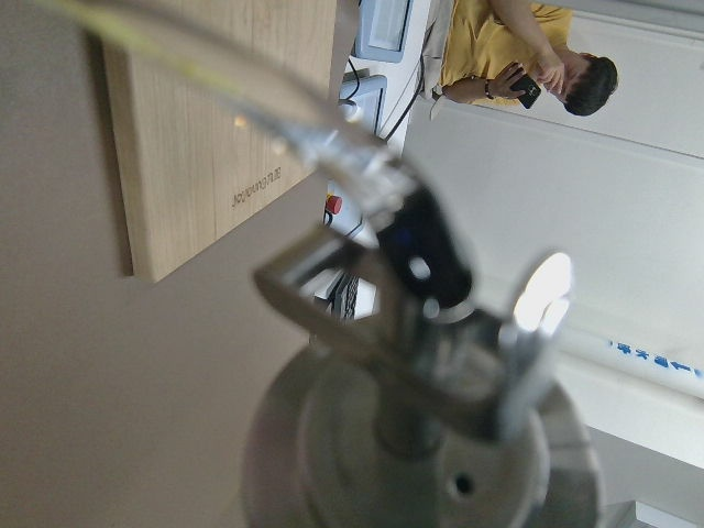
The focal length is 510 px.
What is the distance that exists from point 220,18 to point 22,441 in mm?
265

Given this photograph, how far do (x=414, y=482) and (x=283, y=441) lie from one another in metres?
0.051

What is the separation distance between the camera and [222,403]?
50.9 cm

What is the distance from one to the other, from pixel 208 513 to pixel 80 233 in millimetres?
416

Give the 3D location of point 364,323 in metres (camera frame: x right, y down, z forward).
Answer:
(0.004, 0.021, 0.177)

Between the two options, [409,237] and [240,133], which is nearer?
[409,237]

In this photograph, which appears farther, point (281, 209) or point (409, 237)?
point (281, 209)

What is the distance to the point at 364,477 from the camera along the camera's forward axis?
0.555 ft

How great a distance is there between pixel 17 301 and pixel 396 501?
20.7 centimetres

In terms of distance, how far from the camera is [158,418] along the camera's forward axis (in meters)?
0.407

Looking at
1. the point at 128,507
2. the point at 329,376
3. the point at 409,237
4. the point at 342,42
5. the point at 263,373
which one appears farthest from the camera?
the point at 263,373

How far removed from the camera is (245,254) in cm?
45.4

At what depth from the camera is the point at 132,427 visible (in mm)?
377

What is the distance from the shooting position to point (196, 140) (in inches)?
12.30

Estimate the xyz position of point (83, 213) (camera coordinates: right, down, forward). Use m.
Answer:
(-0.144, -0.026, 0.271)

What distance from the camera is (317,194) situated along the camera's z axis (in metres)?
0.563

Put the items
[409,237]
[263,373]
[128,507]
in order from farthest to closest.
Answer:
1. [263,373]
2. [128,507]
3. [409,237]

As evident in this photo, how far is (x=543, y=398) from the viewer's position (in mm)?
190

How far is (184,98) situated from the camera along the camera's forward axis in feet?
0.955

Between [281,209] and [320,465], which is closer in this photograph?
[320,465]

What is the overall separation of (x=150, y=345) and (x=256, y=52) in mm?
216

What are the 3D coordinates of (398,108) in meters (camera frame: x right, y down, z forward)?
(0.097, -0.330, 1.089)

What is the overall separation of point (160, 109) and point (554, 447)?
0.819 ft
